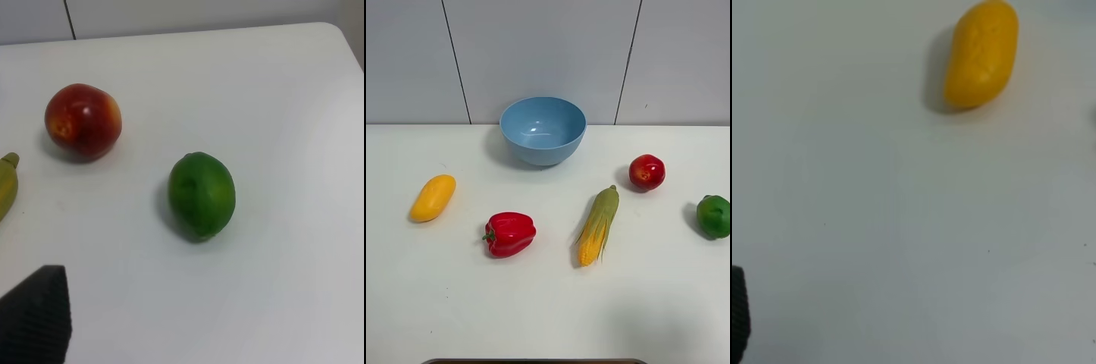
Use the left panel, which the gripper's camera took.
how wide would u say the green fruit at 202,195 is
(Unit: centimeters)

Just about 7.1 cm.

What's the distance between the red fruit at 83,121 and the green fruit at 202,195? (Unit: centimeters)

Roughly 15.5 cm.

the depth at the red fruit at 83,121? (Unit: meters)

About 0.479 m.

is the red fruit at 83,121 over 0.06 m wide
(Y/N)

Y.

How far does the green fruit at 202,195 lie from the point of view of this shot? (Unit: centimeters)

It's about 42.2 cm away.

